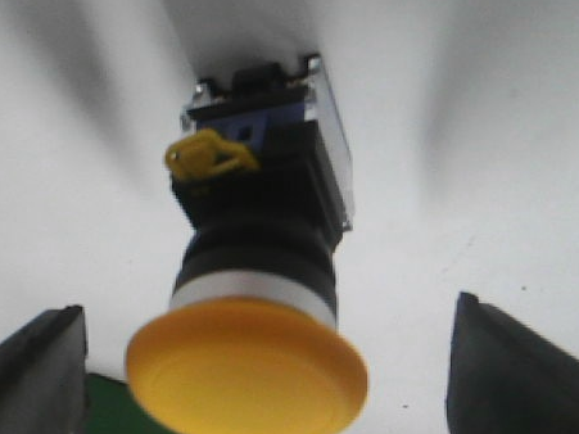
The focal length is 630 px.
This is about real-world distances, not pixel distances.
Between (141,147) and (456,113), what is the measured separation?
0.066m

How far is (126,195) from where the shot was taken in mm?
149

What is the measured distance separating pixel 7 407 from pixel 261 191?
46 millimetres

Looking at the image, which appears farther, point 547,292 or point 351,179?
point 547,292

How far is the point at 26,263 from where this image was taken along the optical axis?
172mm

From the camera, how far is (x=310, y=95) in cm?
10.4

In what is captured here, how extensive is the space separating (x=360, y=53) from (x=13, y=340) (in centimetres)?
7.7

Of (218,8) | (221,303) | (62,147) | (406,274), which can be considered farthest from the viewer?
(406,274)

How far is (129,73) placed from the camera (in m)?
0.124

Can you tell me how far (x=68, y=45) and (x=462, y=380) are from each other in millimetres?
95

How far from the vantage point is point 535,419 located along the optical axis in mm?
87

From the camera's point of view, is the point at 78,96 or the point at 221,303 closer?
the point at 221,303

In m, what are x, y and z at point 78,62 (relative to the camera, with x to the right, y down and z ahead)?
(-0.041, -0.030, 0.123)

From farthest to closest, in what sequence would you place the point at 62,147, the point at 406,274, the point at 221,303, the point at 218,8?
the point at 406,274 → the point at 62,147 → the point at 218,8 → the point at 221,303

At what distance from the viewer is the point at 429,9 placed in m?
0.110

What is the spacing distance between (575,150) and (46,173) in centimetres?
11.5

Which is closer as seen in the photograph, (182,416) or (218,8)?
(182,416)

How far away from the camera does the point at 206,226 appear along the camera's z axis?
9.4 cm

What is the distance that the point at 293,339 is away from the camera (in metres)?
0.076

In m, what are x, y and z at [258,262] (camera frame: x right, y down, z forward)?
(-0.004, 0.006, 0.085)

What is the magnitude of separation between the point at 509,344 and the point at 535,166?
2.04 inches

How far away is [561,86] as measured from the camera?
0.393ft

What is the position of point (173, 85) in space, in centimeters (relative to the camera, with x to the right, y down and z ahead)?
(-2.3, -2.6, 12.5)
